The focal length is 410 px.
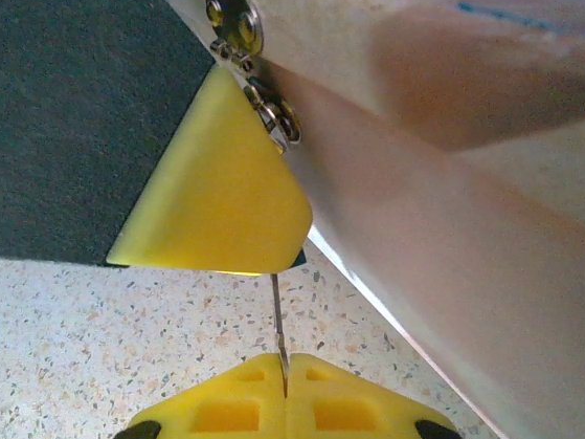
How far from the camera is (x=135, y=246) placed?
6.1 cm

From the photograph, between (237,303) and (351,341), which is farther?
(237,303)

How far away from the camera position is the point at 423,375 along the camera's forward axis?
0.477ft

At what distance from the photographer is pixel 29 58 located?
0.055 m

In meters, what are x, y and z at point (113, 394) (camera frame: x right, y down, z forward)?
(-0.079, 0.078, 0.177)

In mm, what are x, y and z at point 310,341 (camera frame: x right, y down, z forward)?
(7, 49, 164)

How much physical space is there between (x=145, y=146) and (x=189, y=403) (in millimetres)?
43

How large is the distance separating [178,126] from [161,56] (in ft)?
0.036

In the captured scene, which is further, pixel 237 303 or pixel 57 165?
pixel 237 303

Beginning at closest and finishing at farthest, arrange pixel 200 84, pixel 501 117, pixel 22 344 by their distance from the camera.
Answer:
pixel 501 117 < pixel 200 84 < pixel 22 344

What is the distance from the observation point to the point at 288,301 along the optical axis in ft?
0.576

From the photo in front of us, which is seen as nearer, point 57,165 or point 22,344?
point 57,165

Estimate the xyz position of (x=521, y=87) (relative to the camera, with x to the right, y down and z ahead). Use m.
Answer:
(0.021, -0.012, 0.039)

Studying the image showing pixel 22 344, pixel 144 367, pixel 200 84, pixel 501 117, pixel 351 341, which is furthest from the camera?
pixel 22 344

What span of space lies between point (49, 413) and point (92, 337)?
0.037m

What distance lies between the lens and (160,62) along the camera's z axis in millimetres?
62

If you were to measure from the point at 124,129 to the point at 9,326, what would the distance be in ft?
0.703

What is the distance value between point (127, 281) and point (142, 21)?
0.560 ft

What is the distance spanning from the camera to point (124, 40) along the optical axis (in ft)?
0.197

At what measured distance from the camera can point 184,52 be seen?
6.4 cm

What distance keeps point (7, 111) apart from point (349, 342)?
136 millimetres

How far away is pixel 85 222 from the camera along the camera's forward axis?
0.193ft

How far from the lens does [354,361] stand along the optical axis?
6.10 inches
